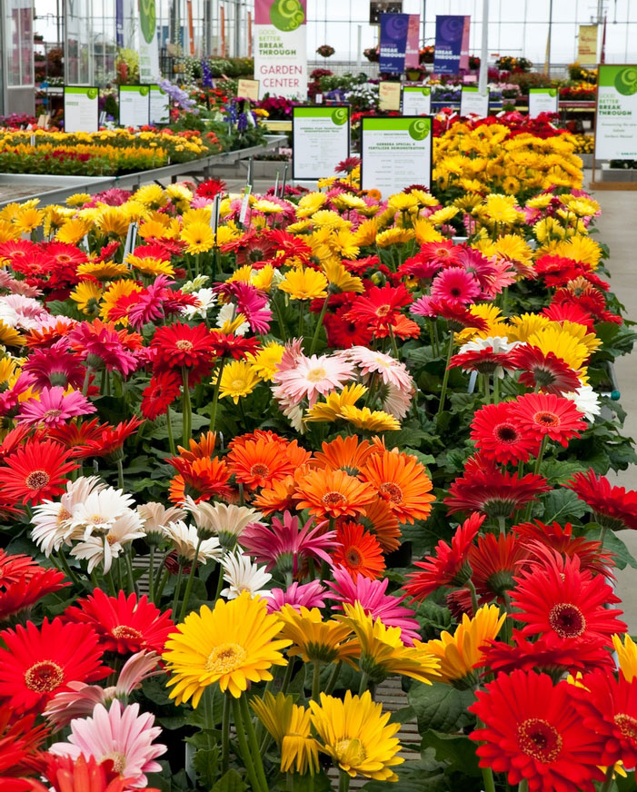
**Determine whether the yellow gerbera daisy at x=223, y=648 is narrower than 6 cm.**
Nope.

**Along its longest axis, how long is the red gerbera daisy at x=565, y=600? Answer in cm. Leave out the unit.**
10

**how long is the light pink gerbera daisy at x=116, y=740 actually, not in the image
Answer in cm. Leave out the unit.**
9

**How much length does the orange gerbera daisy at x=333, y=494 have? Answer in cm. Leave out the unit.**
9

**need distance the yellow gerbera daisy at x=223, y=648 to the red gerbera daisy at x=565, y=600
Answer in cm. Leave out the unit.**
30

